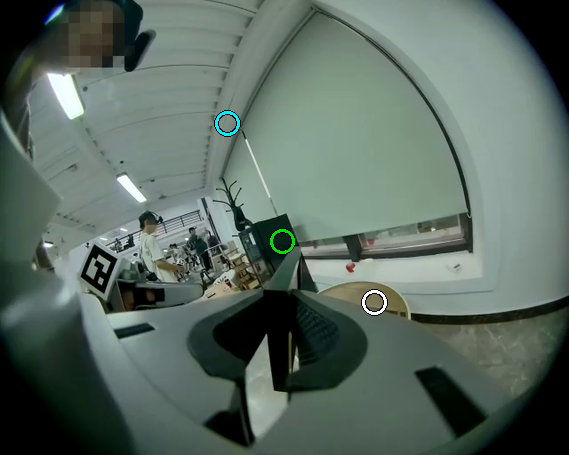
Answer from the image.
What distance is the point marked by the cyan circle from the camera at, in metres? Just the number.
1.68
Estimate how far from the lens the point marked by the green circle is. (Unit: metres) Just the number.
1.21
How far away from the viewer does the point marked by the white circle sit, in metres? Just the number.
0.70
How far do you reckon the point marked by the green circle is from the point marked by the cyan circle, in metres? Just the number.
1.95
